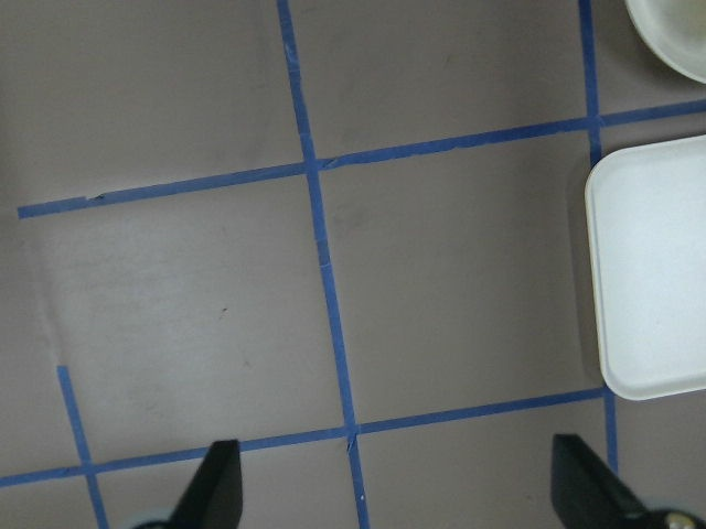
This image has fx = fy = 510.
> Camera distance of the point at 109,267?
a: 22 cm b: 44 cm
b
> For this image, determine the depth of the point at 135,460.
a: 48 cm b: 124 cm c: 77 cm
a
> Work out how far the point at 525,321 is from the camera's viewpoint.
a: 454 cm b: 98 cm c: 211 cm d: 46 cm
d
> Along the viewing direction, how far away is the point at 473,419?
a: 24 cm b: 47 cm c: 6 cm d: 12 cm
b
